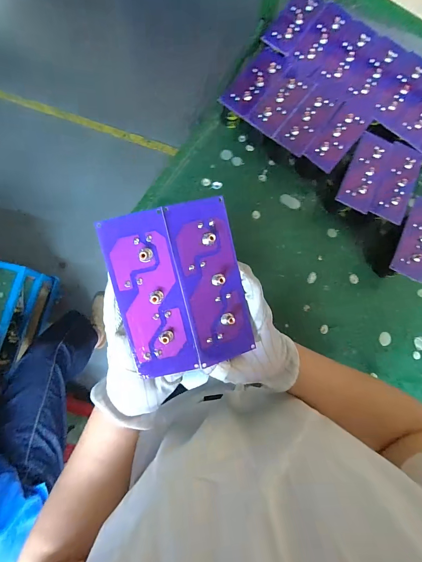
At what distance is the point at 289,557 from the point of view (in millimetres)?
175

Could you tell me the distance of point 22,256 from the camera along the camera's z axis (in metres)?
1.63

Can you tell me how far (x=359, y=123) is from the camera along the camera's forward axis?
1.620 ft

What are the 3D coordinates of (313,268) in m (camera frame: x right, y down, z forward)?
(0.174, -0.021, 0.498)

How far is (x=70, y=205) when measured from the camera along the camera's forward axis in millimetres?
1759

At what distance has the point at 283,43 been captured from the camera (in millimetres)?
506

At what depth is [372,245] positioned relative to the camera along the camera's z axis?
501 millimetres

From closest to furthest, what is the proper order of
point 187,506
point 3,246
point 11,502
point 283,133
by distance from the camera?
1. point 187,506
2. point 283,133
3. point 11,502
4. point 3,246

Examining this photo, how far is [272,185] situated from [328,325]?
260 mm

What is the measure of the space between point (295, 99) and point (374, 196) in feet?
0.69

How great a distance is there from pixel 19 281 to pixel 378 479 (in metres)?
1.16

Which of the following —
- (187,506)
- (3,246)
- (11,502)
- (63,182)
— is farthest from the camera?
(63,182)

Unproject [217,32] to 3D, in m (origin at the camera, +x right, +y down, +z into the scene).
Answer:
(0.039, -1.452, 1.707)

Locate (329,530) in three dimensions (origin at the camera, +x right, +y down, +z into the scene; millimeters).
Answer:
(75, 157, 183)

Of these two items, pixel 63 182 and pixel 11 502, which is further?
pixel 63 182

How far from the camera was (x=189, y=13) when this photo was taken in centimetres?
168.5

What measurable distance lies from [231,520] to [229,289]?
6.35 inches

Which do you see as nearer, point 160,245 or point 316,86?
point 160,245

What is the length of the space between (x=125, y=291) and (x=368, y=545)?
0.23m

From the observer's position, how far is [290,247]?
50.2cm

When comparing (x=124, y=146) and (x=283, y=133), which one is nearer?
(x=283, y=133)

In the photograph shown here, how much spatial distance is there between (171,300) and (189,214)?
0.07m

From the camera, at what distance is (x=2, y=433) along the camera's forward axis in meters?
0.74
